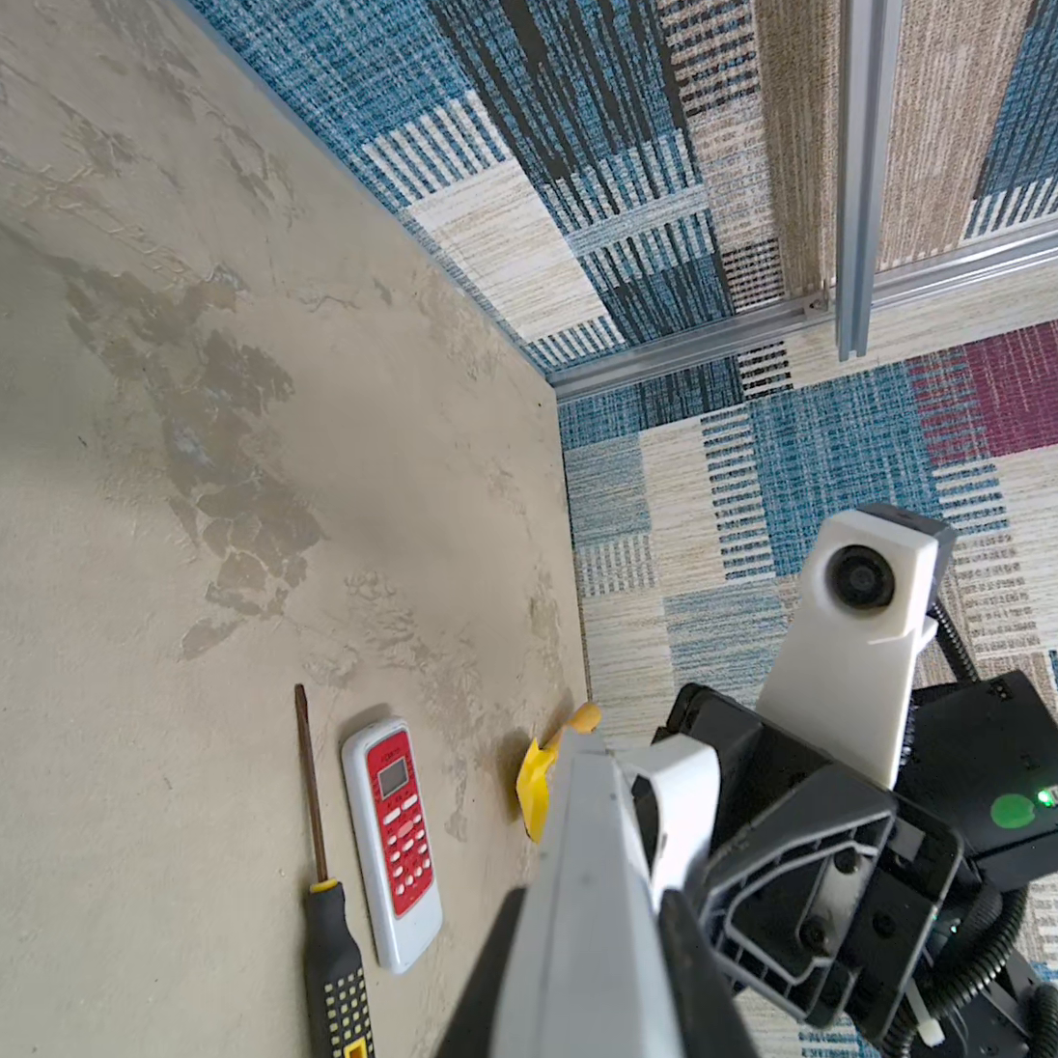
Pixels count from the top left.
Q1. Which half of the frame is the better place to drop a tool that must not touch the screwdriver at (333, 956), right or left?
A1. right

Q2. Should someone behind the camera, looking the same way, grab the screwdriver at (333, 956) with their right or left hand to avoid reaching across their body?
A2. left

